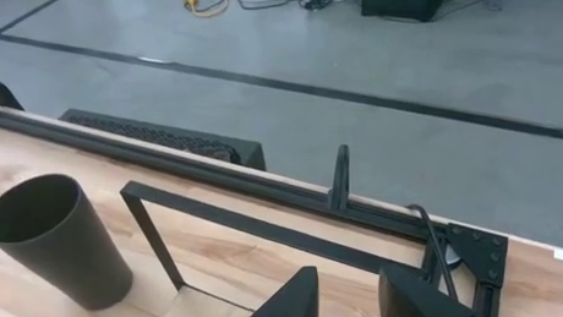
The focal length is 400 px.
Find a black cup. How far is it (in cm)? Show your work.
Location: (29, 216)
Endpoints: (6, 192), (131, 280)
Apparent size = √((131 − 6)² + (280 − 192)²) = 153 px
True size ≈ 13.9 cm
Depth = focal length × true size / apparent size = 400 × 13.9 / 153 = 36.3 cm
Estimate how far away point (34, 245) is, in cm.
30.6
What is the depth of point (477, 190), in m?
1.594
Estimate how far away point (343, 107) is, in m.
2.009
